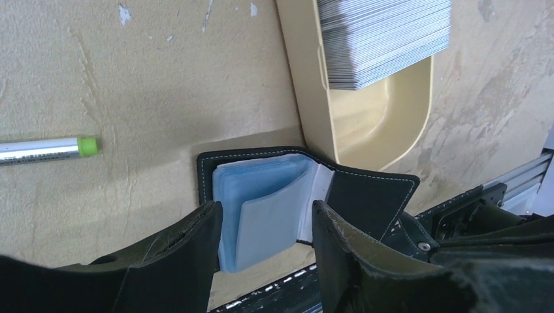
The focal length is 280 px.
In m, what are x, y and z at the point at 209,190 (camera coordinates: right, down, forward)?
(-0.047, 0.021, 0.182)

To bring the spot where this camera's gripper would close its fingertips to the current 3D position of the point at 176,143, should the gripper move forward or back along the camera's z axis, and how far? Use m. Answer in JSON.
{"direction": "forward", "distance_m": 0.024}

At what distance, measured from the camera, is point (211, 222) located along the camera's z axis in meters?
0.12

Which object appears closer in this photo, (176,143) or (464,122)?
(176,143)

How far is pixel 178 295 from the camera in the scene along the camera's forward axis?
8.2cm

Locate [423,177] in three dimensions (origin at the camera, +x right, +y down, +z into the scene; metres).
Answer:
(0.174, 0.022, 0.343)

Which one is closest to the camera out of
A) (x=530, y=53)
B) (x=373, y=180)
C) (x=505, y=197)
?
(x=373, y=180)

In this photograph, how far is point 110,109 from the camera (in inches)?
5.83

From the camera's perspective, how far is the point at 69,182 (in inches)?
5.90

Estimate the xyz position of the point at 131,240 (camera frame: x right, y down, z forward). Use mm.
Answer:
(-96, 52, 179)

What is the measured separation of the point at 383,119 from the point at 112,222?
22.6 cm

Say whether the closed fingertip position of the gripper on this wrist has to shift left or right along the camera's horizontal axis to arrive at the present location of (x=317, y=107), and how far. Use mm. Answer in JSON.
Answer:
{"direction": "right", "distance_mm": 31}

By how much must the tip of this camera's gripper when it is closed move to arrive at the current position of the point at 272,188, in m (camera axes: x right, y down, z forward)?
(0.002, -0.005, 0.038)

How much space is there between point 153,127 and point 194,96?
0.03 metres

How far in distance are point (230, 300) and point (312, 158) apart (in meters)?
0.15

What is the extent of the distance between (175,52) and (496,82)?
0.40 metres

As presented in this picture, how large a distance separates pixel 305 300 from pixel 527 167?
0.52m

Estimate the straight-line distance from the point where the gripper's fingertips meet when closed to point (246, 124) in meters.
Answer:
0.07

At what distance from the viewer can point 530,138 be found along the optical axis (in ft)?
1.62

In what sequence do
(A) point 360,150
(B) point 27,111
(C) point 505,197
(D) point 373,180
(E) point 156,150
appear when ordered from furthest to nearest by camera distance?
(C) point 505,197, (A) point 360,150, (D) point 373,180, (E) point 156,150, (B) point 27,111

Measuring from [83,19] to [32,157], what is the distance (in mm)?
69

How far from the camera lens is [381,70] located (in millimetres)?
160

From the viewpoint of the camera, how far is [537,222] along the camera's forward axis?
8.31 inches

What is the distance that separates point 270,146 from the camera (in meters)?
0.21

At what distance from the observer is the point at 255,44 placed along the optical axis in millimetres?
176

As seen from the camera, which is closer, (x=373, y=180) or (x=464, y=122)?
(x=373, y=180)
